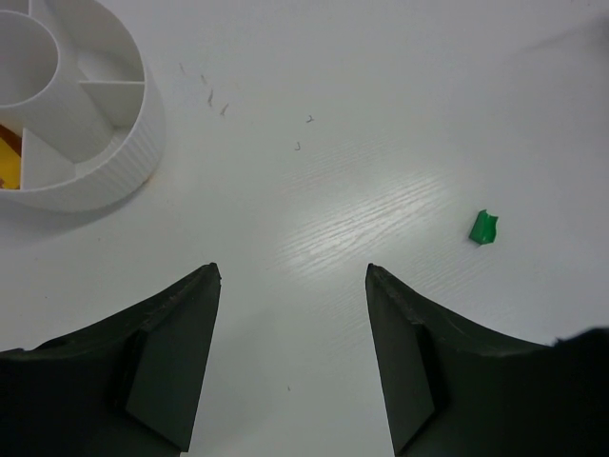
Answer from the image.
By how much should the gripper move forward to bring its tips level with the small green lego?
roughly 14.5 cm
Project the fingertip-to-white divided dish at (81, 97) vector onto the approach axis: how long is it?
roughly 14.5 cm
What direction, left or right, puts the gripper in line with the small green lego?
right
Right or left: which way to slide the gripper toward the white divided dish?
left
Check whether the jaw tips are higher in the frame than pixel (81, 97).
no
